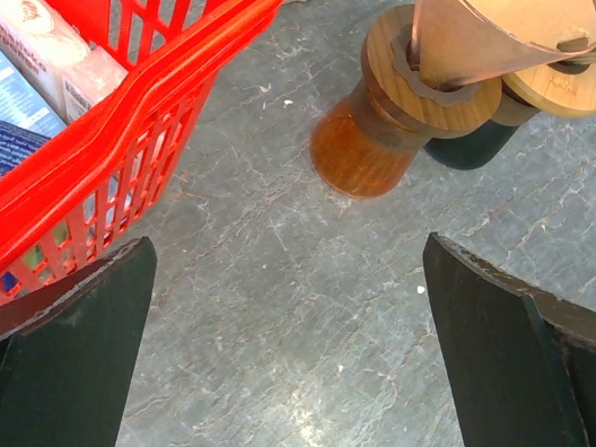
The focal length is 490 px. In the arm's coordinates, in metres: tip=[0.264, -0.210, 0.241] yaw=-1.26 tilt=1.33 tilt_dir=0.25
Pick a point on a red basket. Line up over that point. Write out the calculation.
Red basket: pixel (57, 210)
Spot straight below the gripper: (211, 346)
Offset right in the image ≈ -0.067 m
Offset up in the image ≈ 0.006 m
Image right, in the arm's axes = (cos(yaw), sin(yaw)) = (cos(-1.26), sin(-1.26)) = (0.306, -0.952)
Image up, in the arm's axes = (-sin(yaw), cos(yaw)) = (0.952, 0.306)
Move = offset right · image right + offset up · image up = -0.067 · (0.306, -0.952) + 0.006 · (0.952, 0.306) = (-0.015, 0.066) m
Goal = tip + move = (0.264, -0.210) + (-0.015, 0.066) = (0.249, -0.144) m
Distance to move = √((-0.015)² + 0.066²) = 0.068 m
Already lined up (within 0.02 m)? 0.068 ≥ 0.02, so no
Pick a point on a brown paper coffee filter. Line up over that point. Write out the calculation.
Brown paper coffee filter: pixel (505, 0)
Spot straight below the gripper: (211, 346)
Offset right in the image ≈ 0.143 m
Offset up in the image ≈ 0.181 m
Image right, in the arm's axes = (cos(yaw), sin(yaw)) = (cos(-1.26), sin(-1.26)) = (0.306, -0.952)
Image up, in the arm's axes = (-sin(yaw), cos(yaw)) = (0.952, 0.306)
Move = offset right · image right + offset up · image up = 0.143 · (0.306, -0.952) + 0.181 · (0.952, 0.306) = (0.216, -0.081) m
Goal = tip + move = (0.264, -0.210) + (0.216, -0.081) = (0.480, -0.291) m
Distance to move = √(0.216² + (-0.081)²) = 0.231 m
Already lined up (within 0.02 m)? 0.231 ≥ 0.02, so no
